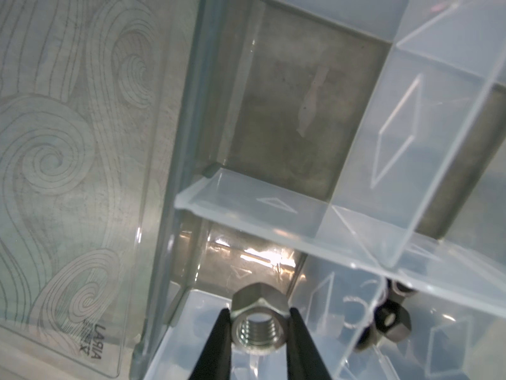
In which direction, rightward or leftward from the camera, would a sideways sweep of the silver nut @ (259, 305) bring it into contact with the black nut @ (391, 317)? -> rightward
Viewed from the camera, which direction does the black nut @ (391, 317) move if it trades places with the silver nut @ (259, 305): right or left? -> left
